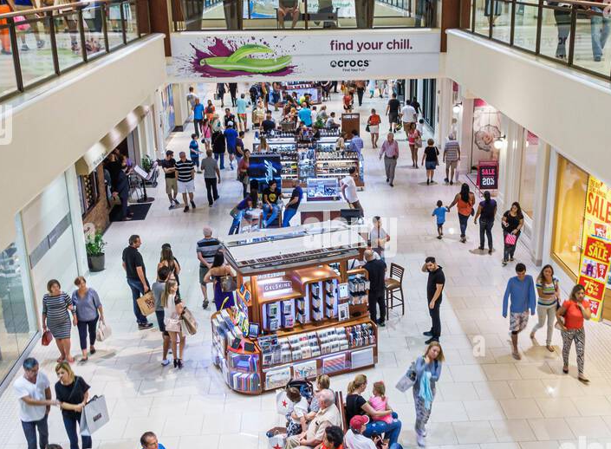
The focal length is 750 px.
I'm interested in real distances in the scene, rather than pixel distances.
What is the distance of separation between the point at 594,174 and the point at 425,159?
13104mm

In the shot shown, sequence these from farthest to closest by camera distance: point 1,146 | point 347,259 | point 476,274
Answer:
point 476,274, point 347,259, point 1,146

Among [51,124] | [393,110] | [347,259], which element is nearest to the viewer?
[51,124]

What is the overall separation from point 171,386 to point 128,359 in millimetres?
1264

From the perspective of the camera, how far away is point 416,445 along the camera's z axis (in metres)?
9.08

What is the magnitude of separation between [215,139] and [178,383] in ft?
43.4

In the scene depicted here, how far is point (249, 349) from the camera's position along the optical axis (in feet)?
34.2

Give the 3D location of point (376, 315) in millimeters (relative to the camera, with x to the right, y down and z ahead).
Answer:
(1214, 1560, 12655)

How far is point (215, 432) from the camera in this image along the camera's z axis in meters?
9.48

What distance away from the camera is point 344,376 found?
36.0ft

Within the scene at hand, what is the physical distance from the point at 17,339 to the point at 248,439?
4.56 meters

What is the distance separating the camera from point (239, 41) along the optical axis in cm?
1877

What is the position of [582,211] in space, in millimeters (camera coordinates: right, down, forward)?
(5031, -228, 13378)

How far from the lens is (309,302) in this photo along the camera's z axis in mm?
10948

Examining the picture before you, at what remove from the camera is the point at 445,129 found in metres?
25.1

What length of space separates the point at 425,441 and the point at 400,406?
3.01 feet

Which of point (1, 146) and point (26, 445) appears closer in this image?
point (1, 146)

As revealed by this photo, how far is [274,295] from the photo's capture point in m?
10.8

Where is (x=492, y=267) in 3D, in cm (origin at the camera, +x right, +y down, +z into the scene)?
(387, 89, 1526)

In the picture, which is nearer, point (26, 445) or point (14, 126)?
point (14, 126)

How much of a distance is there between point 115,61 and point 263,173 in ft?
21.3

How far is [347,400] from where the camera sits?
27.9 feet
